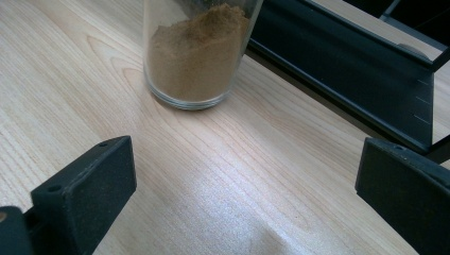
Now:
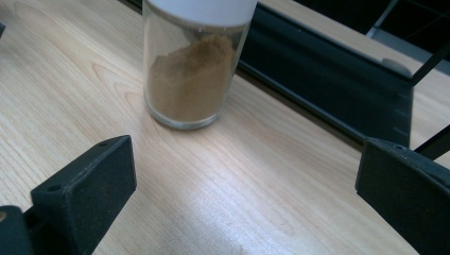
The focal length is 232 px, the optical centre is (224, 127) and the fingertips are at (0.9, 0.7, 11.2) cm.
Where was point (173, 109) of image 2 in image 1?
[176, 86]
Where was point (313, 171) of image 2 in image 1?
[329, 160]
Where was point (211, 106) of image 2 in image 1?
[219, 84]
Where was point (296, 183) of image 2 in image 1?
[311, 172]
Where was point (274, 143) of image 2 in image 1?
[286, 128]
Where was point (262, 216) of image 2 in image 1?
[274, 207]
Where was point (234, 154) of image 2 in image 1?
[242, 138]
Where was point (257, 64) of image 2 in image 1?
[268, 43]
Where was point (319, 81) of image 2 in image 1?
[334, 64]
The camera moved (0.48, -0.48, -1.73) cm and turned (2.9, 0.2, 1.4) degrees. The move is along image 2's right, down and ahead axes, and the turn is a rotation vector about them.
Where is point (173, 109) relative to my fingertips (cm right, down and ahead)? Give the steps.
In image 1: (176, 86)
Lens distortion: small
With the camera's turn undone = (176, 86) rotated by (-2.9, -0.2, -1.4) degrees = (175, 99)
Parallax in y = 99 - 109 = -10 px
Pixels from centre = 99 - 127 = -28 px
Depth = (focal length × move down - pixels from centre × move ahead) / parallax = (232 × (-0.48) - (-28) × (-1.73)) / (-10) = (-111.36 - 48.44) / (-10) = -159.8 / (-10) = 16.0 cm
Right of the camera = (x - centre x) × depth / focal length = (173 - 224) × 16.0 / 232 = -3.5 cm
Down from the camera = (y - centre y) × depth / focal length = (109 - 127) × 16.0 / 232 = -1.2 cm
Offset = (right, down, depth) - fingertips = (-3.5, -1.2, 16.0) - (0.9, 0.7, 11.2) = (-4.4, -1.9, 4.8) cm
Would the fingertips close on that exact spot? no
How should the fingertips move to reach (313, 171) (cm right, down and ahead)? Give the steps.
In image 1: (329, 160)
Lens distortion: small
With the camera's turn undone = (329, 160) rotated by (-2.9, -0.2, -1.4) degrees = (330, 169)
Parallax in x = 330 - 313 = 17 px
Pixels from centre = 330 - 224 = 106 px
Depth = (focal length × move right - pixels from centre × move ahead) / parallax = (232 × 0.48 - 106 × (-1.73)) / 17 = (111.36 - (-183.38)) / 17 = 294.74 / 17 = 17.3 cm
Right of the camera = (x - centre x) × depth / focal length = (313 - 224) × 17.3 / 232 = 6.6 cm
Down from the camera = (y - centre y) × depth / focal length = (171 - 127) × 17.3 / 232 = 3.3 cm
Offset = (right, down, depth) - fingertips = (6.6, 3.3, 17.3) - (0.9, 0.7, 11.2) = (5.7, 2.6, 6.1) cm
Would the fingertips close on that exact spot? no
